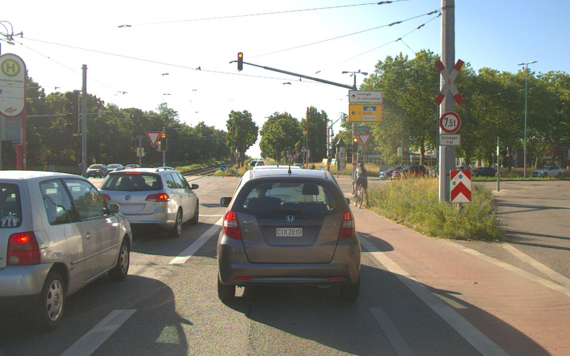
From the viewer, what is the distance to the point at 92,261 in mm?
5763

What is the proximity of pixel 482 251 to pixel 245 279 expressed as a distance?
20.6 feet

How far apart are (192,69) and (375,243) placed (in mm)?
12802

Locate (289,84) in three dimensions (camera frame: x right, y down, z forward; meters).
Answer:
(0.23, -4.54, 26.58)

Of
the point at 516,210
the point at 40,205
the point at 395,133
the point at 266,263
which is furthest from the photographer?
the point at 395,133

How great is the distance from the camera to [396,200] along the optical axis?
16.4 meters

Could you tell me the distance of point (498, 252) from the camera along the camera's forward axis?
10.0m

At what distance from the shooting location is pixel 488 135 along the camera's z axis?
255 feet

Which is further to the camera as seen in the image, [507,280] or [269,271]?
[507,280]

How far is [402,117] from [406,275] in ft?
228

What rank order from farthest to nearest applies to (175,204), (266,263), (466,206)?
1. (466,206)
2. (175,204)
3. (266,263)

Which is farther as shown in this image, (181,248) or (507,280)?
(181,248)

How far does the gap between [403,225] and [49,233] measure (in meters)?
11.3

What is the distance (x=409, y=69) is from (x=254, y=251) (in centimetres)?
7385

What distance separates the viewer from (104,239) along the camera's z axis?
6224 mm

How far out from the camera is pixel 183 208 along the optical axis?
40.1 feet

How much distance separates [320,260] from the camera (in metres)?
5.75

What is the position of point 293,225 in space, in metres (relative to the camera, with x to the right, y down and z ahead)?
(0.10, 0.49, 5.74)

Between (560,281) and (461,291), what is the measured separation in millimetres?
1729

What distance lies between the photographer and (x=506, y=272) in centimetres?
805

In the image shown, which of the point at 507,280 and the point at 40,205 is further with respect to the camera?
the point at 507,280

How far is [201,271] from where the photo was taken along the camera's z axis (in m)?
7.86

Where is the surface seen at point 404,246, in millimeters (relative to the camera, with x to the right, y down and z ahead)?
(2422, 1325, 10688)
